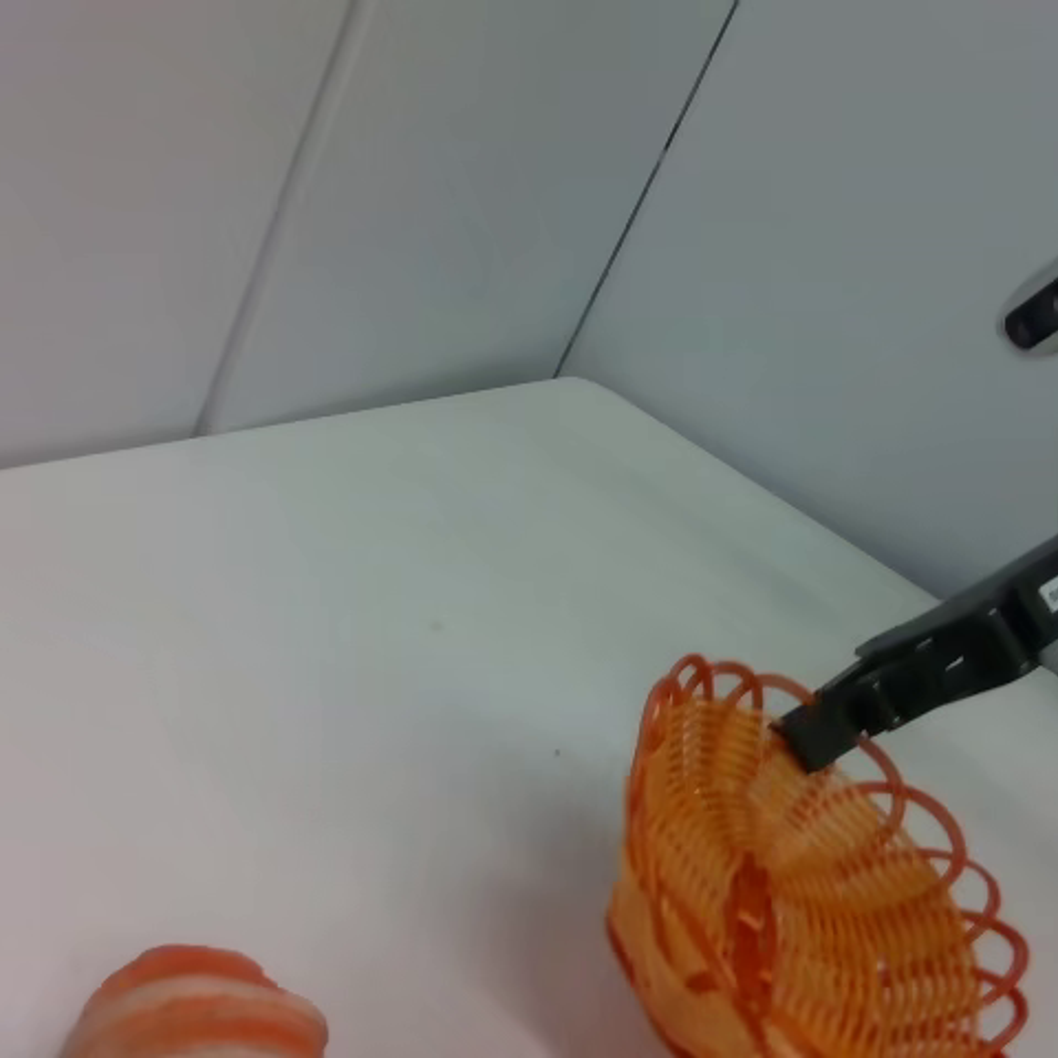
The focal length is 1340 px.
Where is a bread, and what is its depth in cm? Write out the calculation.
Position in the image: (197, 1003)
Edges: (87, 1001), (307, 1001)
Size in pixels = 307 − 87 = 220 px
Physical size ≈ 4.6 cm
Depth = focal length × physical size ÷ size in pixels = 1340 × 4.6 ÷ 220 = 28.0 cm
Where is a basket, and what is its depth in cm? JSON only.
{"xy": [803, 893], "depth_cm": 43.3}
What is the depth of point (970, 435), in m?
0.832
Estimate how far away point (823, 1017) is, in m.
0.401
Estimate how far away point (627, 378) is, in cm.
93.5
